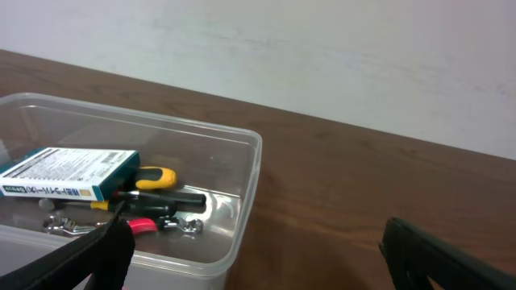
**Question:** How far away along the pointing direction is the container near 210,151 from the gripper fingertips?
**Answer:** 22.3 cm.

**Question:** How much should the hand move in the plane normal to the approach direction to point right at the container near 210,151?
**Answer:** Left by 5.8 cm, down by 7.5 cm.

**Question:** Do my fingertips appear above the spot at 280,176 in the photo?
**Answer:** No.

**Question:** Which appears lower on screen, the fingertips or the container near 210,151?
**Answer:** The fingertips.

